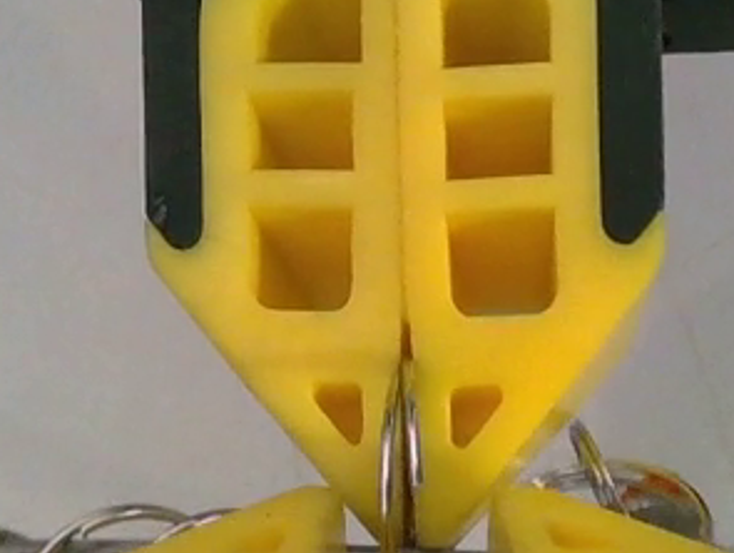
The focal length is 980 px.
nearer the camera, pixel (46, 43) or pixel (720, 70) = Pixel (720, 70).
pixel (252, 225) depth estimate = 10 cm.
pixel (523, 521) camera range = 8 cm.
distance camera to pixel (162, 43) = 10 cm.
